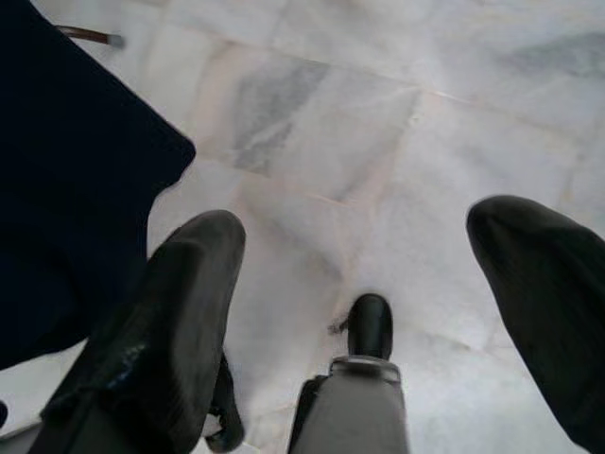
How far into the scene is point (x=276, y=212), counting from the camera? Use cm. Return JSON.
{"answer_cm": 67.1}

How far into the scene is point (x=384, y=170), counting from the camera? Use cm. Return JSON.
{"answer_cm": 64.3}

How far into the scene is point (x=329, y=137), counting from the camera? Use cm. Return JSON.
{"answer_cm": 67.0}

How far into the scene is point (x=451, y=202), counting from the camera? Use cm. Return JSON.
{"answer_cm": 61.8}

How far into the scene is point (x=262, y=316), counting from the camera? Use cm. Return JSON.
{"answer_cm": 65.2}

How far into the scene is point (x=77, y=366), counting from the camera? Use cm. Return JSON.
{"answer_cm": 5.7}

